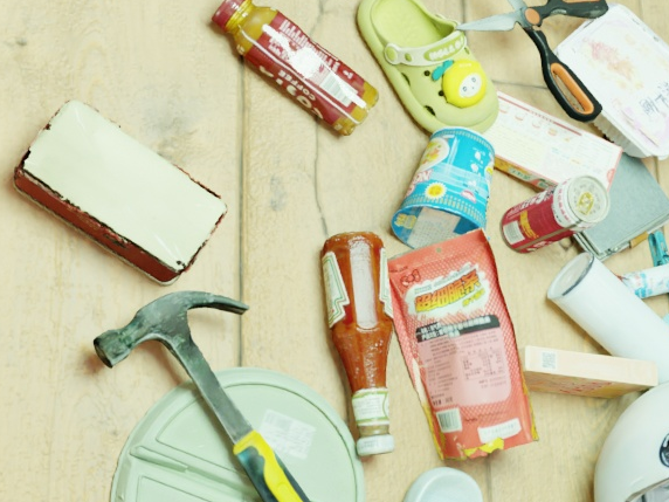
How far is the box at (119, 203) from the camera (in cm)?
93.1
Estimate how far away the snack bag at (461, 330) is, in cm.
102.8
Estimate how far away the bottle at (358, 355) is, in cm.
100.3
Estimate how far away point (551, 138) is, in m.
1.147
